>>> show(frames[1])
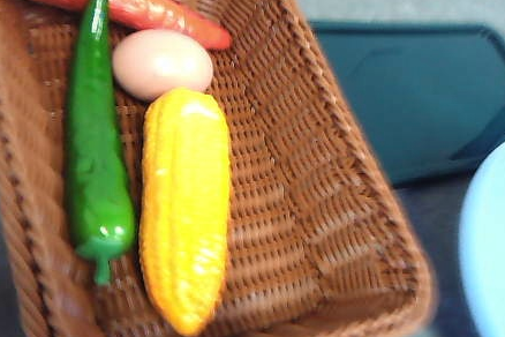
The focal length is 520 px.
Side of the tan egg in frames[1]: left.
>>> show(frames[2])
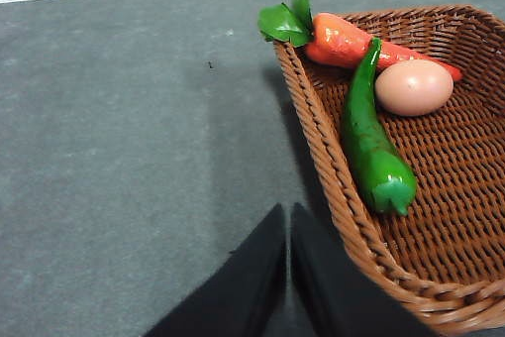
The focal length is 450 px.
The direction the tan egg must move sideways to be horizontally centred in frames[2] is left.
